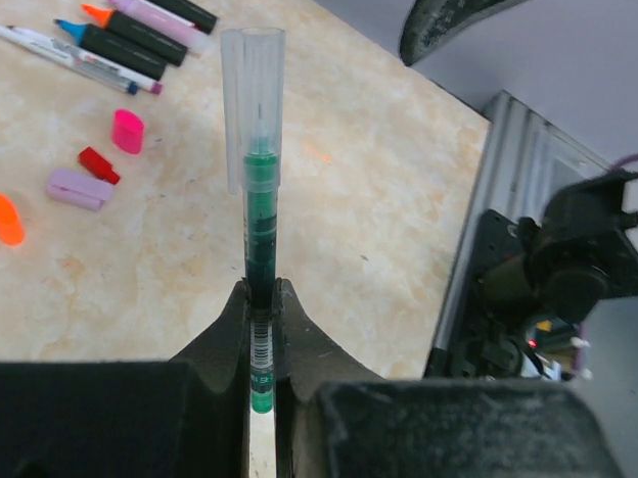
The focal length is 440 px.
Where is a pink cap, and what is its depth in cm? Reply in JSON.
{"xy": [127, 126], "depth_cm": 33.7}
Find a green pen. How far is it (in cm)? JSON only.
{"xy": [254, 46], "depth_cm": 9.8}
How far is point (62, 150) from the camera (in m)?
0.342
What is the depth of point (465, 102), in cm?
59.3
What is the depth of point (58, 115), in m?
0.353
